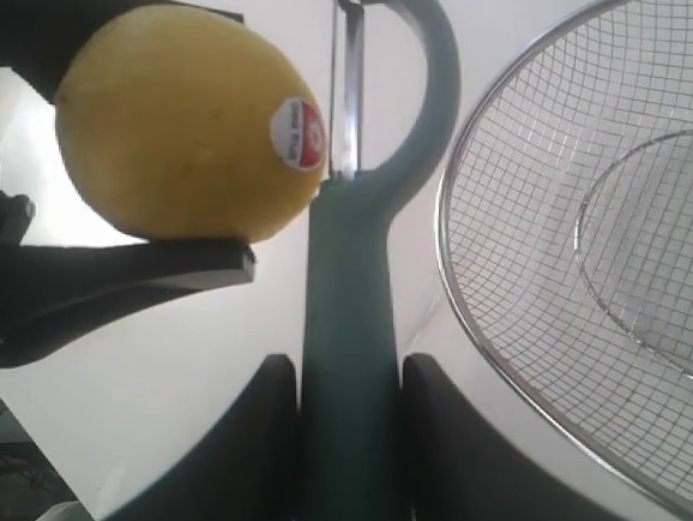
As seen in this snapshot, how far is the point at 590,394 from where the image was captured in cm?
27.0

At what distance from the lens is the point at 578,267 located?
0.305 m

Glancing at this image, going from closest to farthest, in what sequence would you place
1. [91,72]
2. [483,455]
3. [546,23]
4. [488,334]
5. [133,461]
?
1. [483,455]
2. [91,72]
3. [488,334]
4. [546,23]
5. [133,461]

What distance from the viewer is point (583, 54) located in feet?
0.939

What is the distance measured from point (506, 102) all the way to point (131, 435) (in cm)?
40.7

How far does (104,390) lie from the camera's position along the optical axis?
55.0cm

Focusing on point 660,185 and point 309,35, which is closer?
point 660,185

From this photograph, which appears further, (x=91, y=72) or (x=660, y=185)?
(x=660, y=185)

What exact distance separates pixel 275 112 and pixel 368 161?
0.296 meters

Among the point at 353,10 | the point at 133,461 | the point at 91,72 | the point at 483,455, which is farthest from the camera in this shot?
the point at 133,461

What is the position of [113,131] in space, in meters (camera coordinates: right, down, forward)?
(-0.047, -0.026, 0.120)

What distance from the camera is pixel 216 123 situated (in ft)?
0.394

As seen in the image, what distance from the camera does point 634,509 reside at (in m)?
0.268

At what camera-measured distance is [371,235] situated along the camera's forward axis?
0.113 m

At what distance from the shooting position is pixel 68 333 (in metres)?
0.154

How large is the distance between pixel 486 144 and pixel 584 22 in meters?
0.070

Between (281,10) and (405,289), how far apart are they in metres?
0.309

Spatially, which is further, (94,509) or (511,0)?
(94,509)

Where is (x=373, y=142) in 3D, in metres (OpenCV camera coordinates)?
(0.019, -0.085, 0.422)

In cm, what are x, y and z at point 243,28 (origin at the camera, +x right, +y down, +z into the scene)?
(-2.3, -5.2, 13.3)

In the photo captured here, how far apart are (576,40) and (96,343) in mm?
497

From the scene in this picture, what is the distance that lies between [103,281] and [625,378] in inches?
9.38

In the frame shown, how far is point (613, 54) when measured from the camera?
0.930 feet
